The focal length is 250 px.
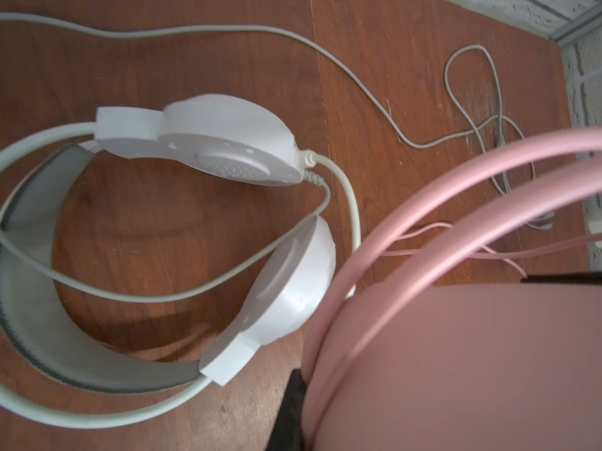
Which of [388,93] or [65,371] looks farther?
[388,93]

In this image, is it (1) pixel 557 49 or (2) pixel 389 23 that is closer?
(2) pixel 389 23

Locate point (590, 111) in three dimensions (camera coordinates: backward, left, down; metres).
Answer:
(-0.523, -0.619, -0.228)

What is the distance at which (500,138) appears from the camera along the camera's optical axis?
39.7cm

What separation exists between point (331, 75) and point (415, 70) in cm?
13.8

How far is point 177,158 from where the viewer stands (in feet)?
0.65

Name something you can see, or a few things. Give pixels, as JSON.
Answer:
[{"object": "earcup", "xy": [484, 371]}]

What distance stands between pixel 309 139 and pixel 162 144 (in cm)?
14.8

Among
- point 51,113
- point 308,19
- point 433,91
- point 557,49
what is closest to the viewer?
point 51,113

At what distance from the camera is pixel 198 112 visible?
14.4cm

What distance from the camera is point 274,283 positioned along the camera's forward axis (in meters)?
0.17

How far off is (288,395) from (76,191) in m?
0.21

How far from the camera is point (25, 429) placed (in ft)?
0.57

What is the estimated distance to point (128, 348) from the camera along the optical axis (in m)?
0.20

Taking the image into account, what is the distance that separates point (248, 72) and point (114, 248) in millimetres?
190

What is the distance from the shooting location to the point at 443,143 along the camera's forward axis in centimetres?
35.6

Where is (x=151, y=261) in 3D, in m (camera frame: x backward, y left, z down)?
(-0.209, 0.120, 0.028)

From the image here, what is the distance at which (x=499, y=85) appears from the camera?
423 millimetres
